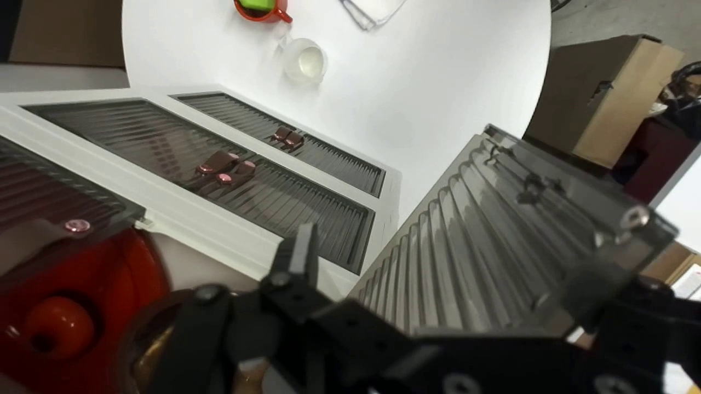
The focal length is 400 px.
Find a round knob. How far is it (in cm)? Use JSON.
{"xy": [60, 328], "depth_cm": 40.3}
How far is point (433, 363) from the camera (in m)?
0.08
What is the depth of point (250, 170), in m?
0.53
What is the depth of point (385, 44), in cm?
85.1
